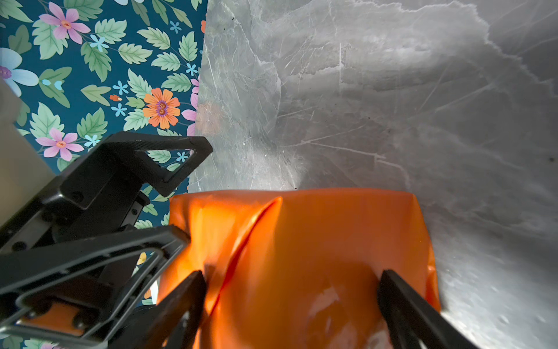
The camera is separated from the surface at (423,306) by 6.6 centimeters.
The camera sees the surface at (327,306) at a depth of 7.4 centimeters.
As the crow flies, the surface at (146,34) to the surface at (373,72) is 62.9 centimeters.
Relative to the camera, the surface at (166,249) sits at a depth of 10.6 centimeters.
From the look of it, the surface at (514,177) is 10.7 centimeters from the camera.
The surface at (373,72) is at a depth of 17.1 centimeters.
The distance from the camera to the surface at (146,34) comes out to 51.6 centimeters.
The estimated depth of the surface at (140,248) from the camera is 10.0 centimeters.
